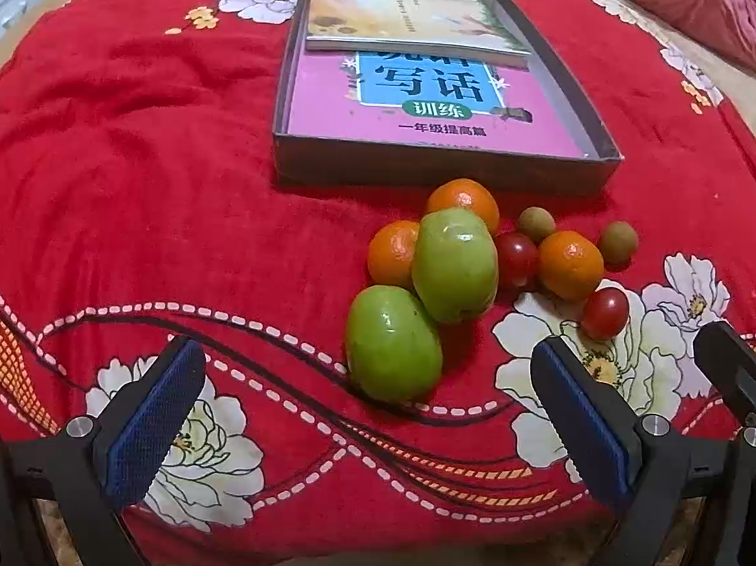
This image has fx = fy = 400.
[request] Would a line sliding down from the top of the photo reach the red cherry tomato near (606, 314) before the orange fruit near (464, 193)?
[reply] no
[request] If a zoomed-in crop is centered on the red cherry tomato near (606, 314) and I want it on the green fruit near (392, 343) instead, which way do I slide the crop, right or left?
[reply] left
[request] If a printer prints this photo starting from its bottom edge, which of the green fruit near (392, 343) or the orange fruit near (464, 193) gets printed first?
[reply] the green fruit
[request] Which side should I shove the red cherry tomato near (606, 314) from, right or left, so it slides out of the frame across the more distant side edge?
[reply] right
